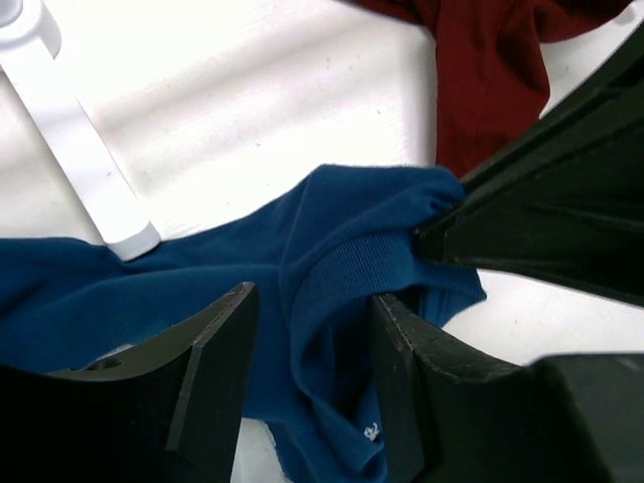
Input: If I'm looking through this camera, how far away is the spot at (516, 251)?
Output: 4.7 in
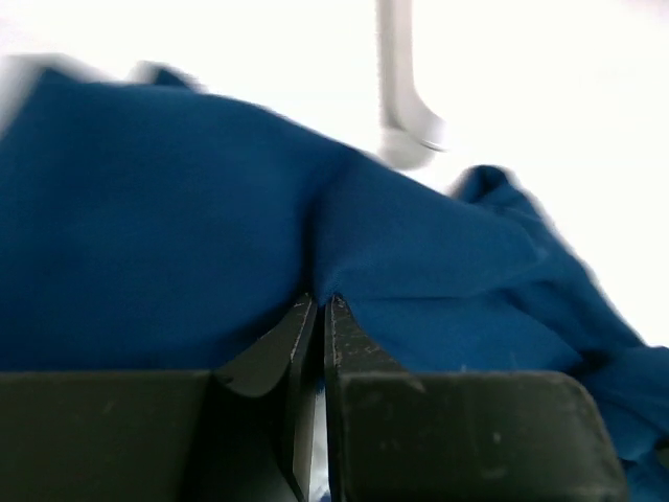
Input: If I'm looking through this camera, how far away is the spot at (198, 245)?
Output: 4.9 in
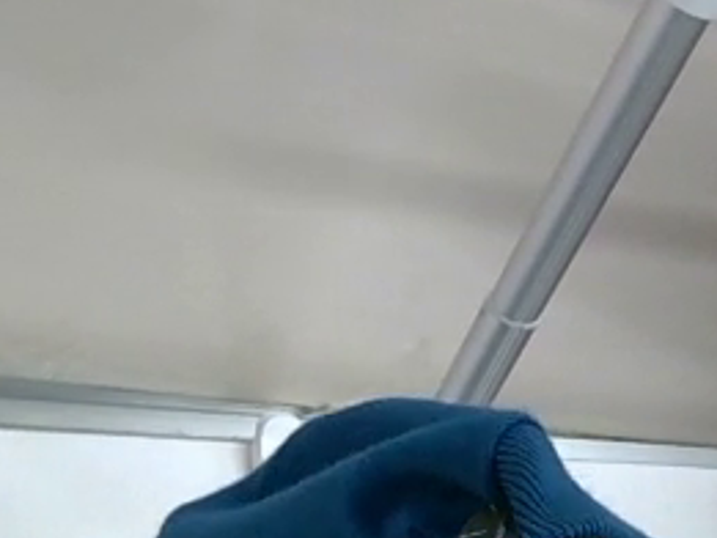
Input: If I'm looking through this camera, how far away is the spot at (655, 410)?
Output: 32.5 in
